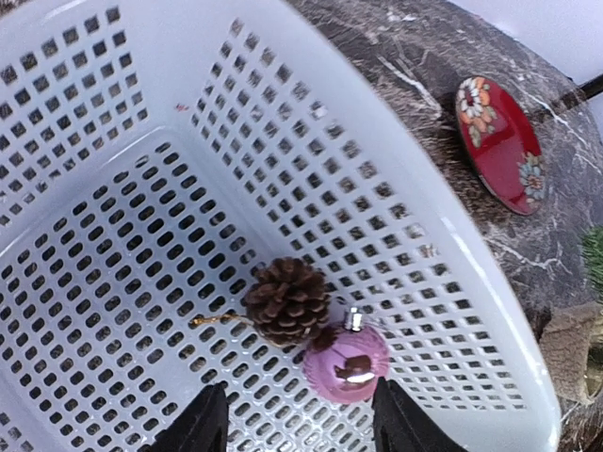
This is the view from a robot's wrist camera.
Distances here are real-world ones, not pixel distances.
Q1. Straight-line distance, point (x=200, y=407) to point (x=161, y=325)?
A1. 10.5 centimeters

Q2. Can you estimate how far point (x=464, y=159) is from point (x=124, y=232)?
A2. 28.8 centimeters

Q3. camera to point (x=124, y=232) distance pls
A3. 17.0 centimeters

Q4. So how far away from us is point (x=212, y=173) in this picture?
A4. 18.7 centimeters

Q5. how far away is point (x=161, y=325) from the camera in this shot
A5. 16.8 centimeters

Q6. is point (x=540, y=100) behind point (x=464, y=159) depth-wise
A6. yes

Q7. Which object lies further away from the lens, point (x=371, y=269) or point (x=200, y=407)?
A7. point (x=371, y=269)

